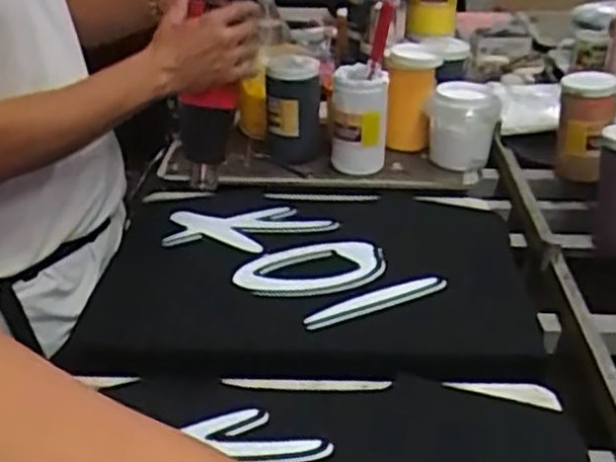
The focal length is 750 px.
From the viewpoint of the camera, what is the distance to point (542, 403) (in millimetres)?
805

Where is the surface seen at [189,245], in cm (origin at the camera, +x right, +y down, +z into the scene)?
(-16.6, 2.1, 106.6)

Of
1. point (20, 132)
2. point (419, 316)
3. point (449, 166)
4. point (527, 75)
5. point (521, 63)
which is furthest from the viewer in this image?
point (521, 63)

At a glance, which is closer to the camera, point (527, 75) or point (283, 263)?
point (283, 263)

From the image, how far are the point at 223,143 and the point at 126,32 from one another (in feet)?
1.038

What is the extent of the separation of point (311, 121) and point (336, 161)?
0.294 feet

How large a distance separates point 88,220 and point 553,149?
938mm

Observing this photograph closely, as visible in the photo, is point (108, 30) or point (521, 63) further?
point (521, 63)

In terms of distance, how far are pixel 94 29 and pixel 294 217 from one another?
398 millimetres

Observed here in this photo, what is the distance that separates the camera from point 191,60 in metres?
0.842

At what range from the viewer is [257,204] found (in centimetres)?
119.3

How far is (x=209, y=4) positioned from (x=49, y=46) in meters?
0.185

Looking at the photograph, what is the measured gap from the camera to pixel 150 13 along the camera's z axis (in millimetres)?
990

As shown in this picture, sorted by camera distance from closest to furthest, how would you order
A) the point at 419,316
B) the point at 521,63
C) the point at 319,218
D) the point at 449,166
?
1. the point at 419,316
2. the point at 319,218
3. the point at 449,166
4. the point at 521,63

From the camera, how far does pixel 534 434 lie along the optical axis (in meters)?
0.791

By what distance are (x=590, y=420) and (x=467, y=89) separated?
71.1 cm

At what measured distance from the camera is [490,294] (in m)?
1.039

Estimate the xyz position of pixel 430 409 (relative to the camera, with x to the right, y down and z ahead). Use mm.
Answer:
(135, 197, 821)

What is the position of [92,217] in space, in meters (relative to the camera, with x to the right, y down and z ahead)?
(-0.262, -0.017, 0.922)

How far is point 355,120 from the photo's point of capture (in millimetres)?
1213

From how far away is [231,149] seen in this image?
4.320ft

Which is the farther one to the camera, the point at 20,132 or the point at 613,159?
the point at 613,159

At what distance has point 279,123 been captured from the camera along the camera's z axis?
1300 millimetres
